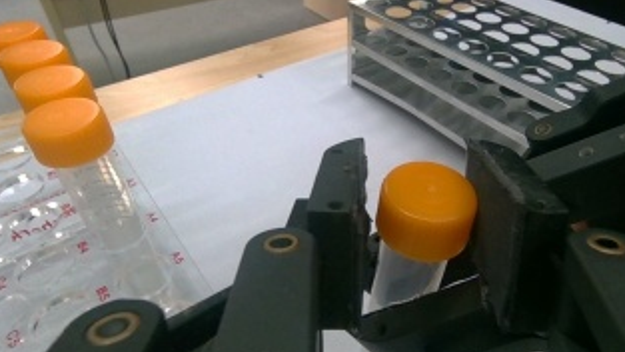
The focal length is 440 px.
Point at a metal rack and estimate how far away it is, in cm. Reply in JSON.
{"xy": [488, 41], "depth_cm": 28.5}
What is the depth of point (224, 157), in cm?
29.9
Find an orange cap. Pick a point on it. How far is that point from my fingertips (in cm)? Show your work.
Where the fingertips would meet: at (409, 177), depth ≈ 11.2 cm
Orange cap: at (426, 211), depth ≈ 9.3 cm
Ahead = object depth − fingertip depth = 9.3 − 11.2 = -1.9 cm
Right of the fingertips ≈ 0.2 cm
Down from the fingertips ≈ 0.7 cm
Total distance = √(ahead² + right² + down²) = √((-1.9)² + 0.2² + 0.7²) = 2.0 cm
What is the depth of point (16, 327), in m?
0.128
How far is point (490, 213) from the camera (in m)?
0.083
